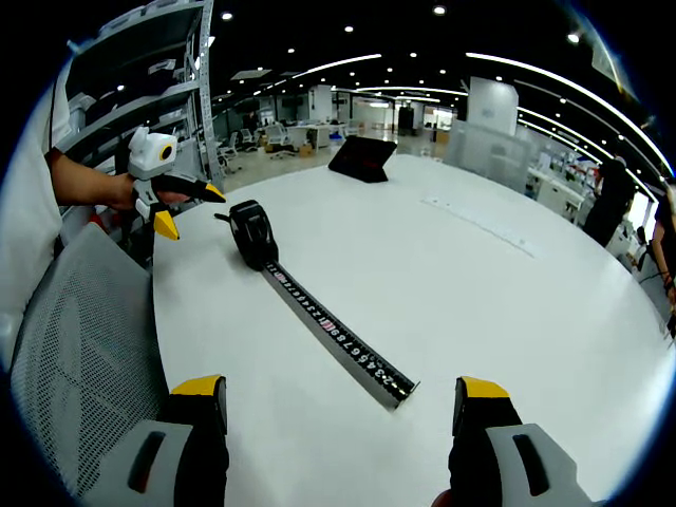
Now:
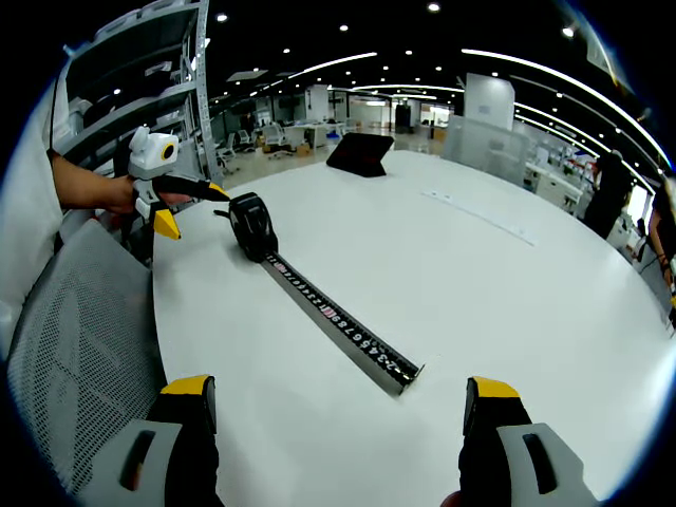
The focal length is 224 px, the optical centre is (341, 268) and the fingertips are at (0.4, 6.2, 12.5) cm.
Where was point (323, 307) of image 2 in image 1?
[322, 320]
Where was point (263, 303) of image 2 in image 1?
[262, 311]
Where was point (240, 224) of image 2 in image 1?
[240, 232]
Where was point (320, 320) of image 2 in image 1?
[319, 333]
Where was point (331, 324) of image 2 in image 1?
[330, 338]
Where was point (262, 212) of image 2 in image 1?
[262, 221]
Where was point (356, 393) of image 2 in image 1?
[353, 406]
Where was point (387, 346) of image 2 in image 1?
[384, 362]
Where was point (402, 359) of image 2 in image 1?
[399, 375]
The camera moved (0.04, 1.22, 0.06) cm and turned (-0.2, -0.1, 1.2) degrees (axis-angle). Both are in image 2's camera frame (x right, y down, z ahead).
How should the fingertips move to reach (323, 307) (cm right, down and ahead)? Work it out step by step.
Match in image 1: (322, 320)
Lens distortion: small
Without the rotation = (322, 320) rotated by (0.2, 0.1, -1.2) degrees = (323, 320)
Shift in y = 320 - 307 = 13 px
Pixels from centre = 320 - 268 = 52 px
Depth = (focal length · move down - pixels from centre · move ahead) / shift = (224 · 1.22 - 52 · 0.06) / 13 = (273.28 - 3.12) / 13 = 270.16 / 13 = 20.8 cm
Right of the camera = (x - centre x) · depth / focal length = (323 - 341) · 20.8 / 224 = -1.7 cm
Down from the camera = (y - centre y) · depth / focal length = (307 - 268) · 20.8 / 224 = 3.6 cm
Offset = (right, down, depth) - fingertips = (-1.7, 3.6, 20.8) - (0.4, 6.2, 12.5) = (-2.1, -2.6, 8.3) cm
Between the fingers? no
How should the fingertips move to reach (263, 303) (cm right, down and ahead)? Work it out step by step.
Match in image 1: (262, 311)
Lens distortion: small
Without the rotation = (262, 311) rotated by (0.2, 0.1, -1.2) degrees = (263, 312)
Shift in y = 312 - 303 = 9 px, too small to triangulate
Depth ≈ 23.4 cm
Right of the camera ≈ -8.6 cm
Down from the camera ≈ 3.9 cm
Offset = (right, down, depth) - fingertips = (-8.6, 3.9, 23.4) - (0.4, 6.2, 12.5) = (-9.0, -2.3, 10.9) cm
Between the fingers? no
